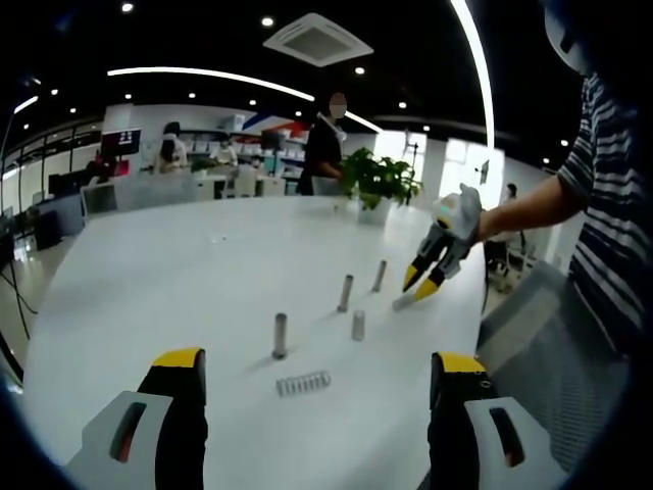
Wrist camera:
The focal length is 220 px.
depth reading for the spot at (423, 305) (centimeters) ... 35.3
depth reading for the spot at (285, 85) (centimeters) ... 346.6
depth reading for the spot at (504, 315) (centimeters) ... 27.5
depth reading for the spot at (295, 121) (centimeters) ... 484.0
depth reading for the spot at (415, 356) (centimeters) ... 23.7
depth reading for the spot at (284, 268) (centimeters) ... 42.3
